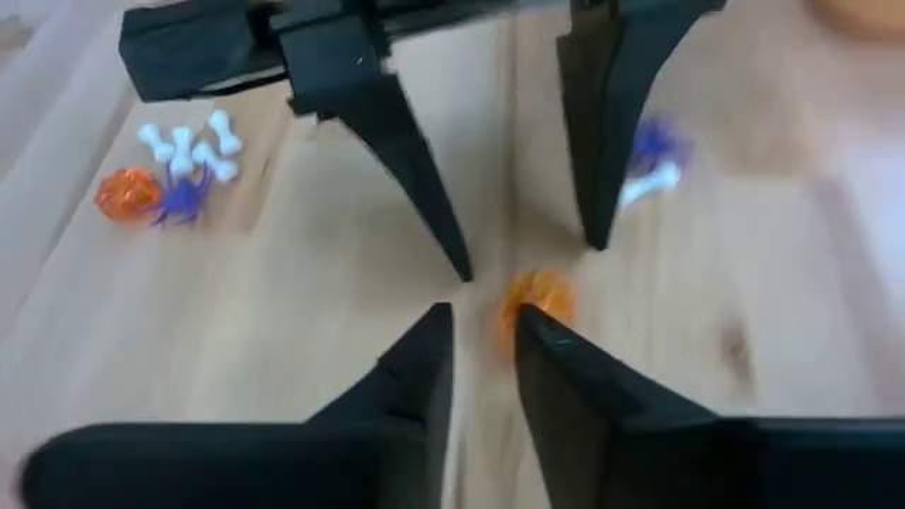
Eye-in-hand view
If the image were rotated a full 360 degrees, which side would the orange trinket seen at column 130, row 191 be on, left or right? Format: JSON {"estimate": "left"}
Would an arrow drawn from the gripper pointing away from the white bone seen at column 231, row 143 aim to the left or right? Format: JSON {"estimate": "right"}
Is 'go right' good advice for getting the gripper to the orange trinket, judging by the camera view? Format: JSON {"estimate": "no"}
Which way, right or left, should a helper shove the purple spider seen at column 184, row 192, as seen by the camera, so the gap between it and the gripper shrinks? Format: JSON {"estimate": "right"}
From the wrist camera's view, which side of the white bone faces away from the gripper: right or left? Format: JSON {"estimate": "left"}
